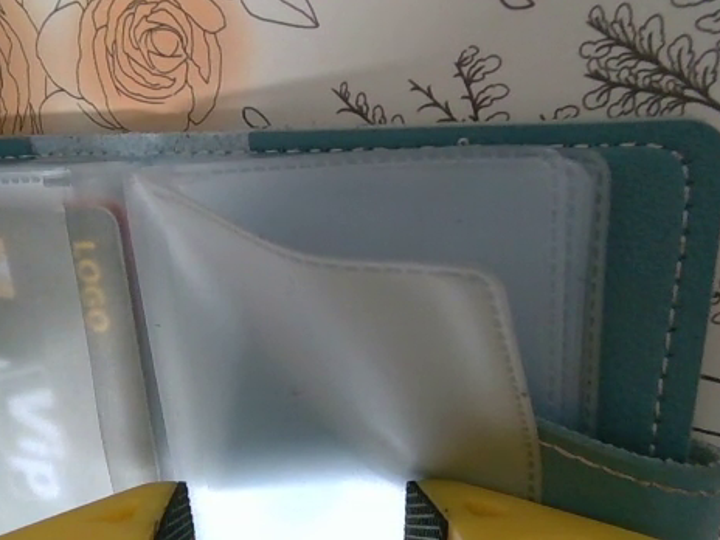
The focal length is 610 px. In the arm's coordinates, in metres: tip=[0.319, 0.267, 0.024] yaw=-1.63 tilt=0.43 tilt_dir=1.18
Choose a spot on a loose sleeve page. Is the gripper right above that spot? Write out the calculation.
Loose sleeve page: pixel (320, 354)
Spot straight below the gripper: (304, 503)
Offset right in the picture: about 0.003 m
Offset up in the picture: about 0.026 m
Picture right, in the arm's axes = (cos(yaw), sin(yaw)) = (cos(-1.63), sin(-1.63)) = (-0.059, -0.998)
Picture up, in the arm's axes = (-sin(yaw), cos(yaw)) = (0.998, -0.059)
Move = offset right * picture right + offset up * picture up = 0.003 * (-0.059, -0.998) + 0.026 * (0.998, -0.059) = (0.026, -0.005) m
Goal = tip + move = (0.319, 0.267) + (0.026, -0.005) = (0.345, 0.262) m
Length of the move = sqrt(0.026^2 + (-0.005)^2) = 0.026 m
Lined up (within 0.02 m)? 0.026 >= 0.02, so no
